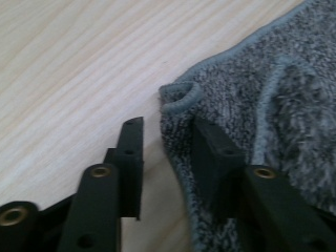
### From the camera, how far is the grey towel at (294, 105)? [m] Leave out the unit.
0.106

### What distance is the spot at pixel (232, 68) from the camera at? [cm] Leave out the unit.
11.8

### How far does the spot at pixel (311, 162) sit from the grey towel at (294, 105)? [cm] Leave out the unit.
2.5

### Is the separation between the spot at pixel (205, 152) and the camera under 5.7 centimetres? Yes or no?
no

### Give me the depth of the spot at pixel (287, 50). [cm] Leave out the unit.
12.4

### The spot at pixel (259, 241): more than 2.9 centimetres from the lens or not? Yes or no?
yes

